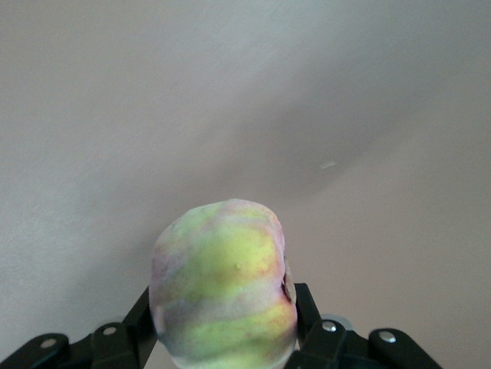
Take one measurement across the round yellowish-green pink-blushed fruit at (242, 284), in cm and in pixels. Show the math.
Physical size ≈ 5.8 cm
Edges: (149, 284), (293, 284)
Apparent size = 293 − 149 = 144 px
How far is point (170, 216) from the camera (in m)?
0.262
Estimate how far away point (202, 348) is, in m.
0.101
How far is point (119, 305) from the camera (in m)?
0.272
